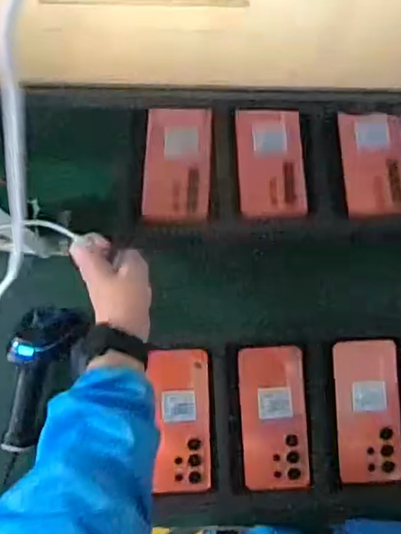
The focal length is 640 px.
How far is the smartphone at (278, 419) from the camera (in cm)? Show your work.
Edges: (269, 346), (278, 490)
Real span across the view: about 17.3 cm
Span in pixels = sqrt((278 - 269)^2 + (490 - 346)^2) = 144 px
Distance = focal length * real span / span in pixels = 640 * 17.3 / 144 = 76.9 cm
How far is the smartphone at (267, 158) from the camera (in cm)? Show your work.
Edges: (268, 110), (274, 217)
Real span across the view: about 12.8 cm
Span in pixels = sqrt((274 - 268)^2 + (217 - 110)^2) = 107 px
Distance = focal length * real span / span in pixels = 640 * 12.8 / 107 = 76.6 cm
